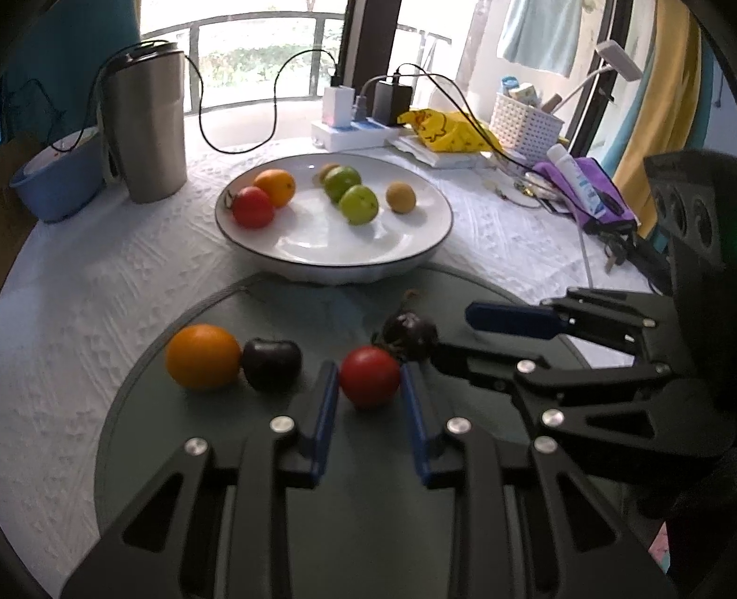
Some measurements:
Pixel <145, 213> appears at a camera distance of 208 mm.
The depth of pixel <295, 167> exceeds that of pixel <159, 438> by 147 mm.
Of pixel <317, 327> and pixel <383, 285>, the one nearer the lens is pixel <317, 327>.
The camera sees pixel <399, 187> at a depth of 224 mm.
